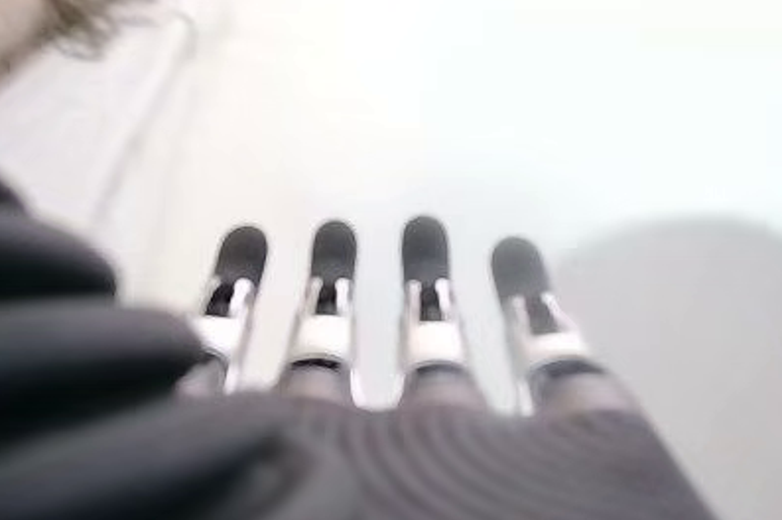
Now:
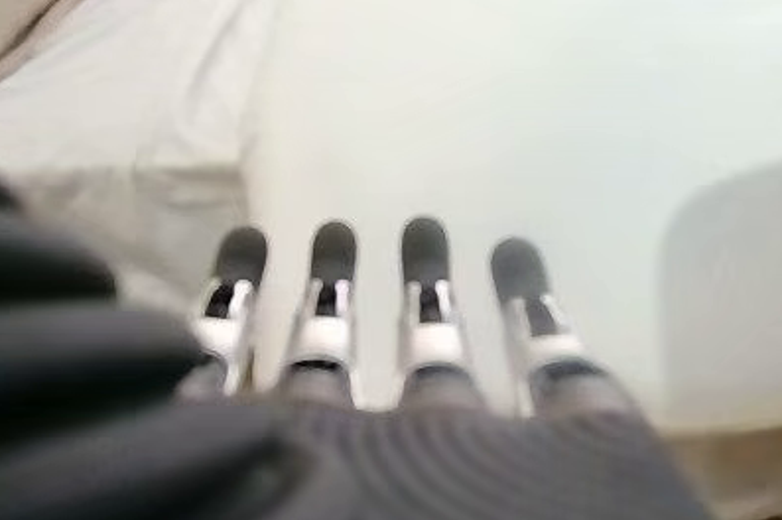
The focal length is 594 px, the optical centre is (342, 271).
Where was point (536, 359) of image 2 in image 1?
on the gripper
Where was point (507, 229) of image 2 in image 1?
hidden
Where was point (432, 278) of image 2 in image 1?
on the gripper
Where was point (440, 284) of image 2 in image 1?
on the gripper
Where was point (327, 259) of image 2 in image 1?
on the gripper
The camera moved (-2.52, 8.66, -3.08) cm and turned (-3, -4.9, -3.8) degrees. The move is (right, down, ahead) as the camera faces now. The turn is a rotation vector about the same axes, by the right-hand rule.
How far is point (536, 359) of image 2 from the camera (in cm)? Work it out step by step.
Same point in image 1: it moves with the camera, so can't triangulate
Depth ≈ 9.4 cm
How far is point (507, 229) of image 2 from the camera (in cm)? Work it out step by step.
Same point in image 1: hidden, so can't triangulate
Depth ≈ 31.2 cm
